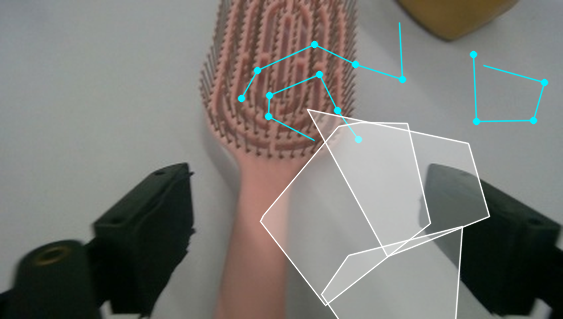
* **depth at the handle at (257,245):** 111mm
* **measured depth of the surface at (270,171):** 122mm
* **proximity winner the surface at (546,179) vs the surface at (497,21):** The surface at (546,179)
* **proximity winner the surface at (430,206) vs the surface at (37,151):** The surface at (430,206)
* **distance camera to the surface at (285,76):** 138mm
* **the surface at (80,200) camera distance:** 134mm
